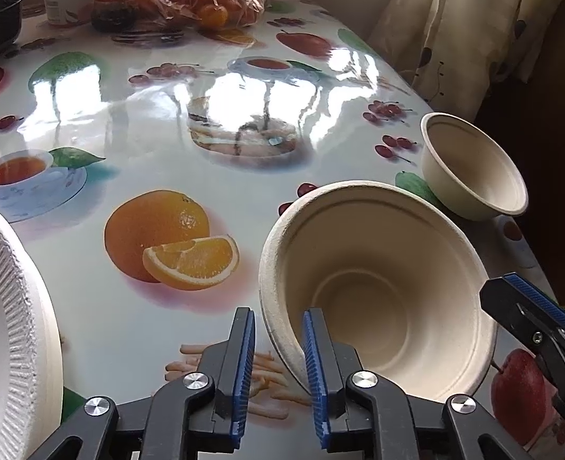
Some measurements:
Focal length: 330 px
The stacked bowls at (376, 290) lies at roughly 0.19 metres from the camera.
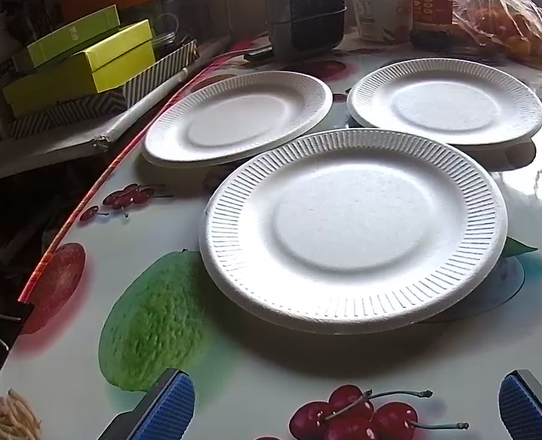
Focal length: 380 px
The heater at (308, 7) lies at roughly 0.43 metres from the camera.
